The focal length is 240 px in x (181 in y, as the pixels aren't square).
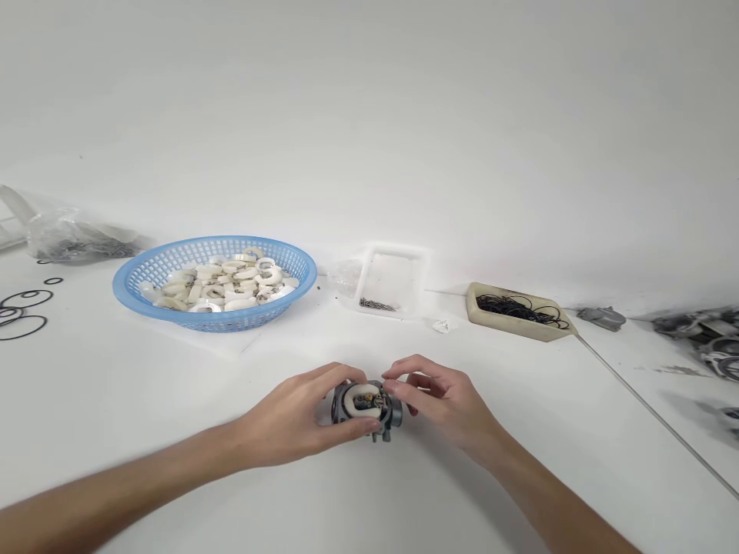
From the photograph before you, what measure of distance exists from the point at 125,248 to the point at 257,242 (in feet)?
0.967

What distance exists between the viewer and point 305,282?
1.204 feet

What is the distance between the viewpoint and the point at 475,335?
0.464 meters

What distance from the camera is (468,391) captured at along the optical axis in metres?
0.252

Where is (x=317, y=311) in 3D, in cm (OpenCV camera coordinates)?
(-9.7, 8.4, 43.8)

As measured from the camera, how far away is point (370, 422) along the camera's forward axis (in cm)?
23.1

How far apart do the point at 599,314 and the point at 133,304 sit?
0.836 metres

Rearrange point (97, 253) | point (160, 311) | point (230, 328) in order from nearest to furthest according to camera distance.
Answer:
point (160, 311)
point (230, 328)
point (97, 253)

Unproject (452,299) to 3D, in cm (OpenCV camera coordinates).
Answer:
(18.4, 6.7, 56.9)

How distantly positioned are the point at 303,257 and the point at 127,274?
0.849ft

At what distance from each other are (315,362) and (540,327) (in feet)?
1.355

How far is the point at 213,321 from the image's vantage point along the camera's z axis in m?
0.294

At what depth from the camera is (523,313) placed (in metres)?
0.524

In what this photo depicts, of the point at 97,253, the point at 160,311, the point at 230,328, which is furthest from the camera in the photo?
the point at 97,253

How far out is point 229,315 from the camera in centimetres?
29.3

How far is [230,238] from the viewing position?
18.08 inches

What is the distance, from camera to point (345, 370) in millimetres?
246

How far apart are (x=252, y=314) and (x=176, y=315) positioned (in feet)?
0.281

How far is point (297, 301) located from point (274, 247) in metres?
0.152

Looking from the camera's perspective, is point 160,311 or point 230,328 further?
point 230,328

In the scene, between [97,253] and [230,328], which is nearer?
[230,328]

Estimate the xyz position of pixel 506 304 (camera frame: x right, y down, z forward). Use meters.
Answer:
(0.277, 0.074, 0.535)
